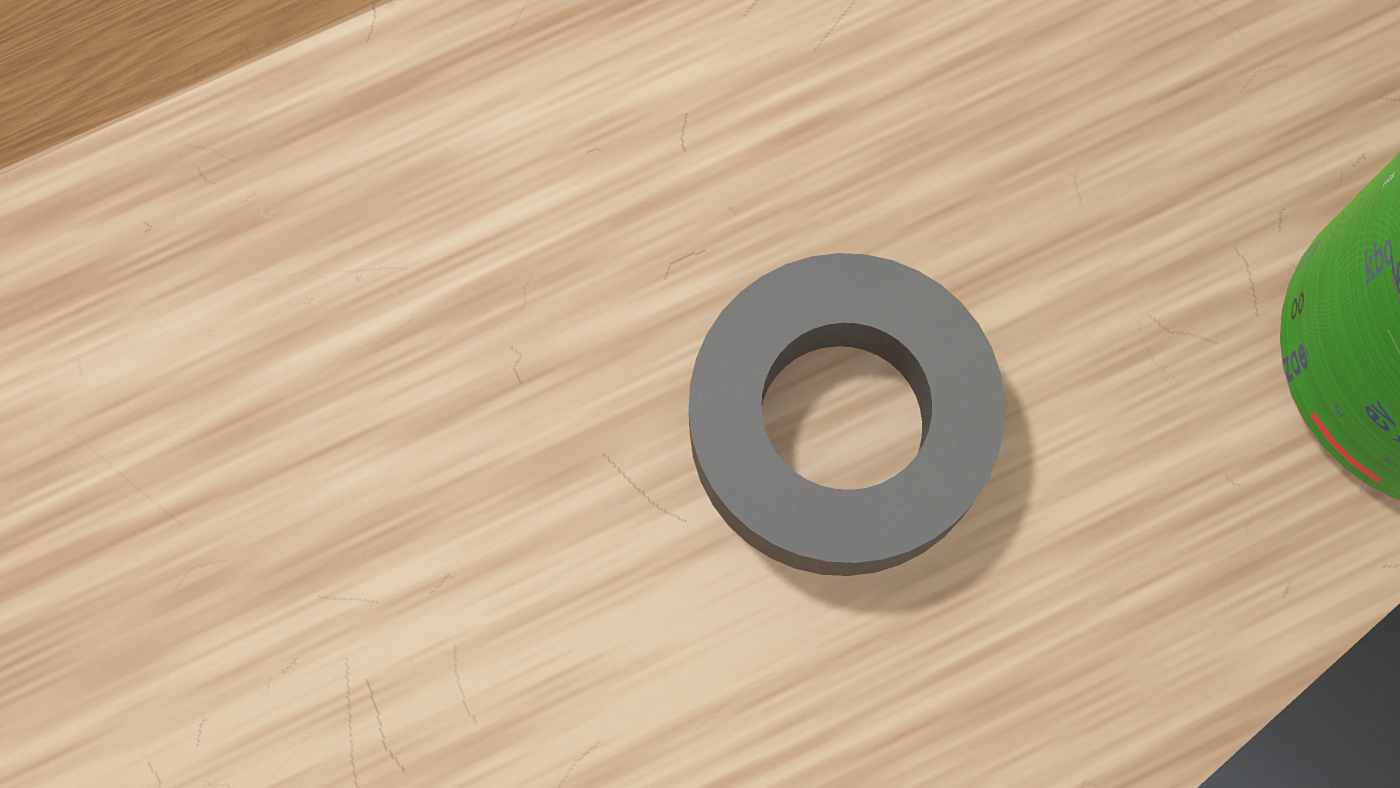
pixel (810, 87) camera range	422 millimeters
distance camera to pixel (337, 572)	401 millimeters
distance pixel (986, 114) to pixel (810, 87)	36 millimeters
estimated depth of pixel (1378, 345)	353 millimeters
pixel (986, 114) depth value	421 millimeters
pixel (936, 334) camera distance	391 millimeters
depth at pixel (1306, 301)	388 millimeters
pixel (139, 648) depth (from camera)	398 millimeters
